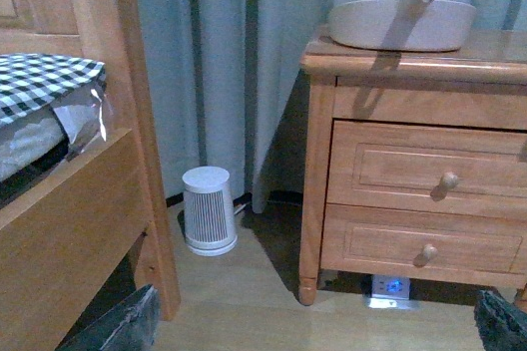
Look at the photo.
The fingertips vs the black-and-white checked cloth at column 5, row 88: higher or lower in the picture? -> In the picture, the fingertips appear lower than the black-and-white checked cloth at column 5, row 88.
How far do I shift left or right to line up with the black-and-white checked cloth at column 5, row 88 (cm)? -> Best guess: 28 cm to the left.
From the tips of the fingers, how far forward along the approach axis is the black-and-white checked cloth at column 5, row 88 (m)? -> I'd say 0.32 m.
